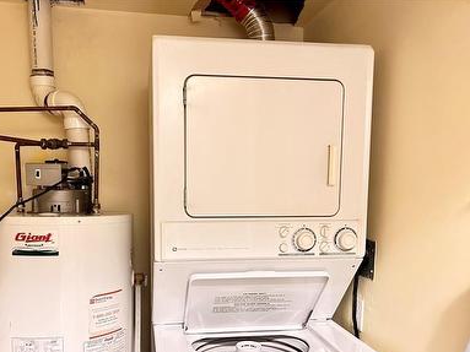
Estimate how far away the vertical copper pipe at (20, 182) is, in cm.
180.4
